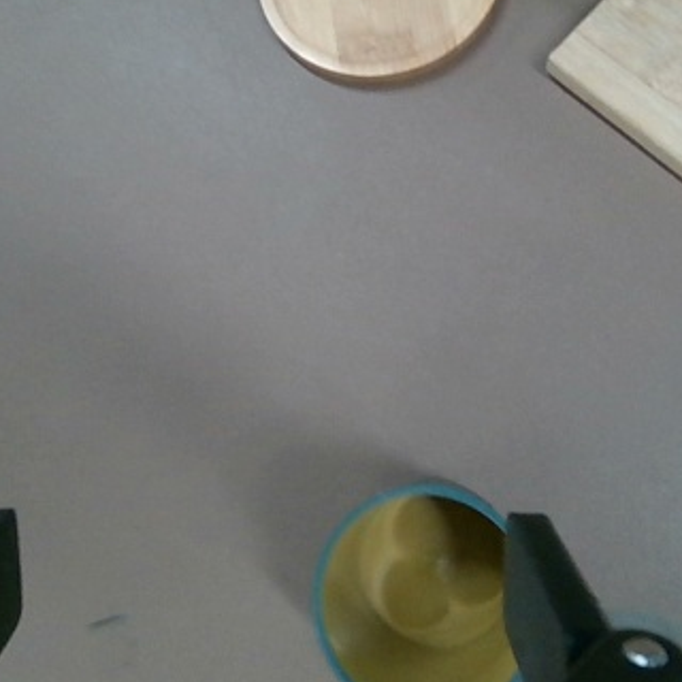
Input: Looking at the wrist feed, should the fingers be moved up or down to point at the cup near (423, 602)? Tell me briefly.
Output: Looks like down.
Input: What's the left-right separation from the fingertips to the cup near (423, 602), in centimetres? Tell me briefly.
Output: Roughly 6.1 centimetres right.
